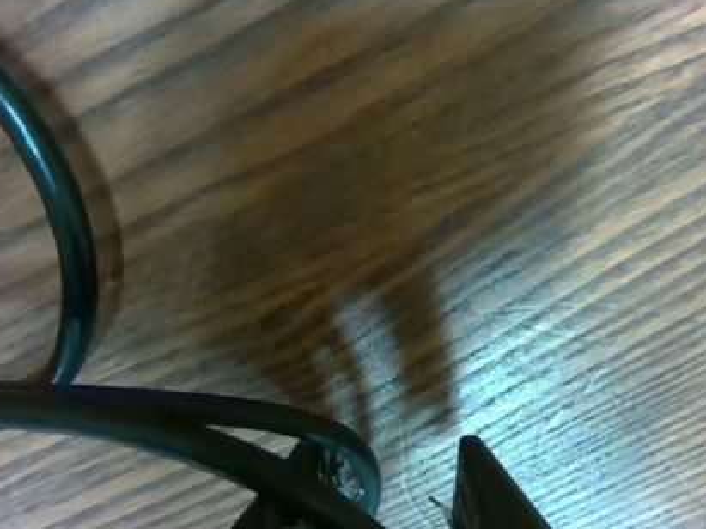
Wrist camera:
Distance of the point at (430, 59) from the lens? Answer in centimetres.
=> The camera is 7.9 centimetres from the point at (430, 59).
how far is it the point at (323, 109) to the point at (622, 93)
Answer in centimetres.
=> 4.5 centimetres or so.
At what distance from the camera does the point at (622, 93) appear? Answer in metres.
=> The depth is 0.080 metres.
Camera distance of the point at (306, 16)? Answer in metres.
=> I'd say 0.077 metres.
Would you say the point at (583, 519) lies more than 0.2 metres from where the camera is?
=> No.
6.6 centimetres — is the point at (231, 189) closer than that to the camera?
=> No.
